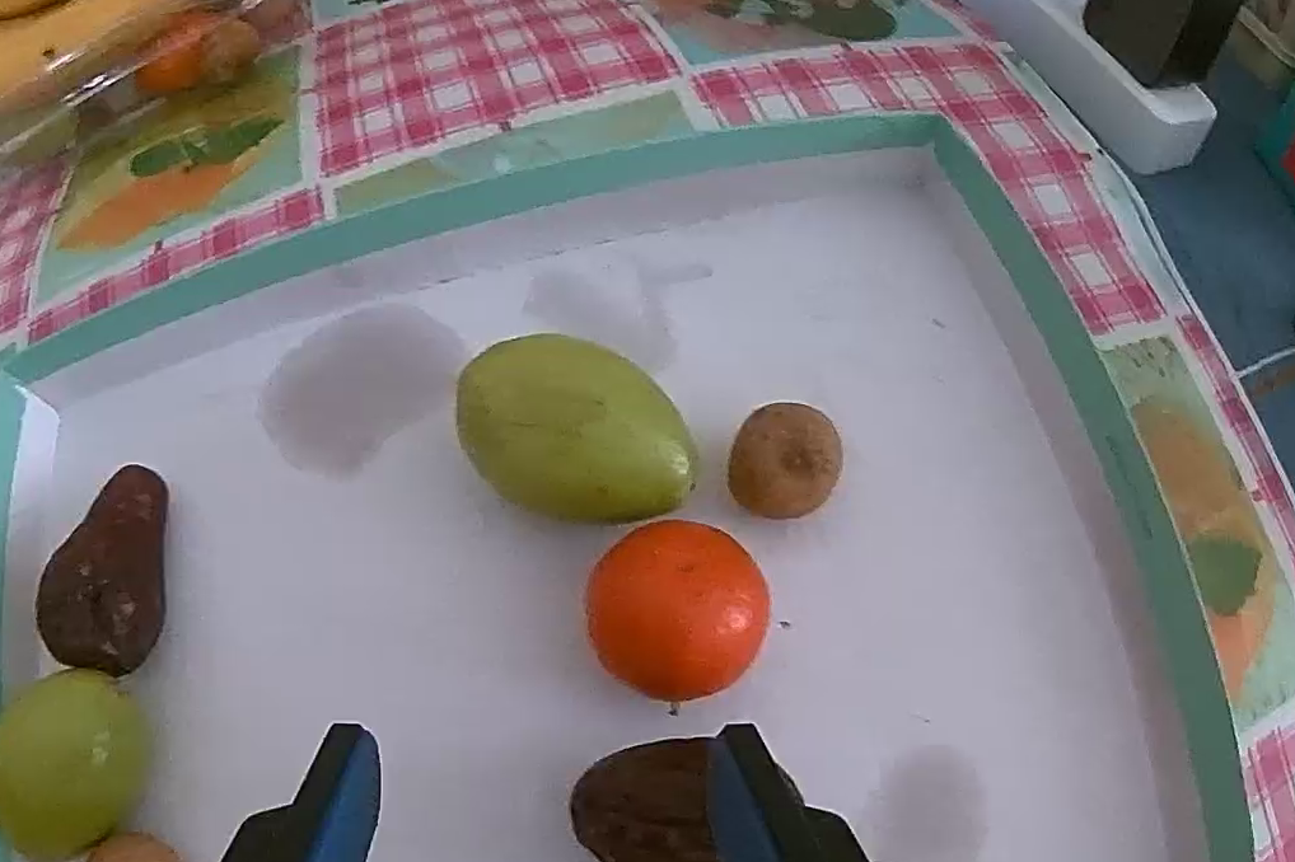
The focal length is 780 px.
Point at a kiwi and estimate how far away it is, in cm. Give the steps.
Pixel: (781, 459)
Edges: (784, 402), (784, 520)
Span in pixels = 520 - 402 = 118 px
Real span ≈ 2.5 cm
Depth = focal length × real span / span in pixels = 780 × 2.5 / 118 = 16.5 cm
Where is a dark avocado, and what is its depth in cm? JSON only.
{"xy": [644, 828], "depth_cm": 13.6}
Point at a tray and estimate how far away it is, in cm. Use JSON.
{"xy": [489, 209], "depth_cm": 19.3}
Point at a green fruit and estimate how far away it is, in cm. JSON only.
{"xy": [65, 759], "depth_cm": 14.7}
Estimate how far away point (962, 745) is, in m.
0.15
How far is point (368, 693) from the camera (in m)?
0.17
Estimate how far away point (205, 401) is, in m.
0.21
